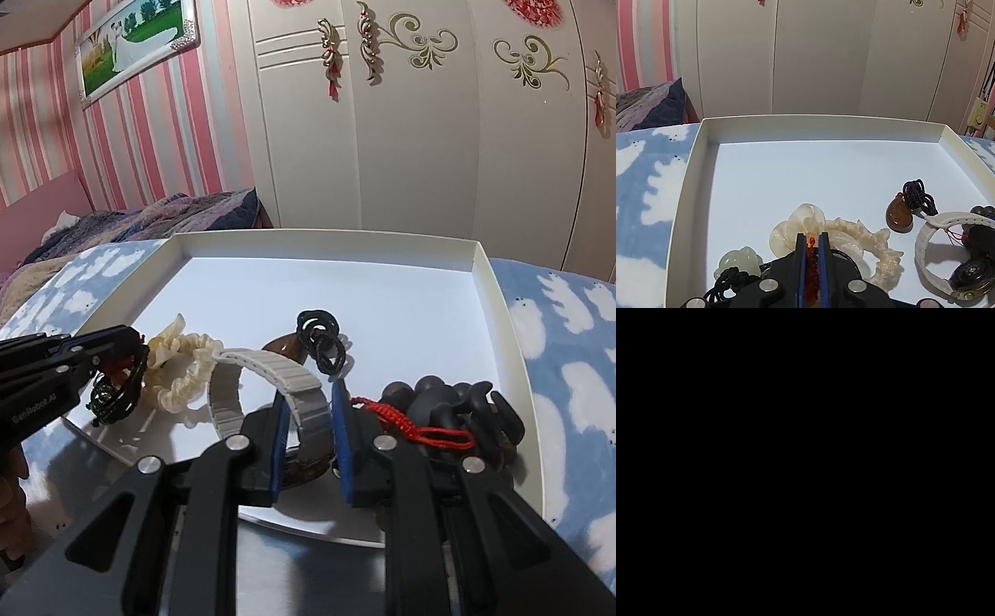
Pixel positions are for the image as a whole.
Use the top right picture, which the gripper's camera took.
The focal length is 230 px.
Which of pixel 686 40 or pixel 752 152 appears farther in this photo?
pixel 686 40

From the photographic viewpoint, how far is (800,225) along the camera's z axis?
0.508 feet

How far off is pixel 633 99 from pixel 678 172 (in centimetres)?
112.4

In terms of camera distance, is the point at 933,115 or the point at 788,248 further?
the point at 933,115

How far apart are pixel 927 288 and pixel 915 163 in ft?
0.542

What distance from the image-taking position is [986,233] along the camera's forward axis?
12.4cm

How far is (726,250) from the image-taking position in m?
0.152

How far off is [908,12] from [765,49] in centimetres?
64.6

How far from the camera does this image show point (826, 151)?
0.265 m

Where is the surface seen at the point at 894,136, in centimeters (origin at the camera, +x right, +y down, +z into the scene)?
(11.9, -2.6, 29.9)

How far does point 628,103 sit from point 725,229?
1147mm

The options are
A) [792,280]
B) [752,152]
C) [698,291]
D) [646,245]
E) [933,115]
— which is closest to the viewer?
[792,280]

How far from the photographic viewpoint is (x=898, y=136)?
0.301m

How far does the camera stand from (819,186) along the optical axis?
0.218m

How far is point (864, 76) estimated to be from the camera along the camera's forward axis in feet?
3.260

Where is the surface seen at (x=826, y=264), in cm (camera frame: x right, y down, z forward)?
(0.9, 4.4, 8.7)

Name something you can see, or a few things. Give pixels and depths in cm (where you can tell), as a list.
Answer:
- cream scrunchie (883,252): 13.6 cm
- amber pendant (900,217): 18.4 cm
- pale shell-like ornament (808,218): 15.6 cm
- green carved pendant (738,262)
- white wardrobe (830,37): 87.5 cm
- white tray (686,184): 16.2 cm

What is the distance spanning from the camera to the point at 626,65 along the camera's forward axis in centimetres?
122.3
